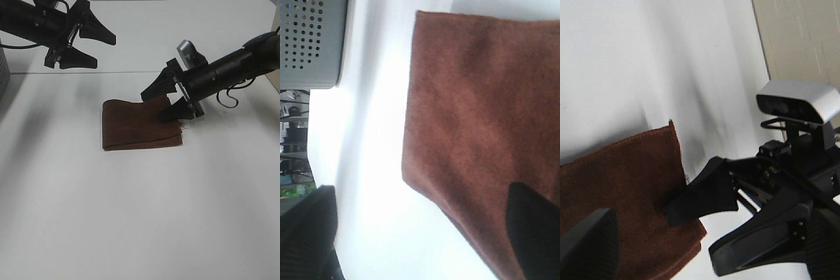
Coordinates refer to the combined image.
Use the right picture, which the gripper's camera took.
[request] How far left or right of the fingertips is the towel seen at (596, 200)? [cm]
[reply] Probably 8.7 cm left.
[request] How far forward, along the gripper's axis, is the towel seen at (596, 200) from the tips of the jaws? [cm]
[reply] Approximately 13.1 cm.
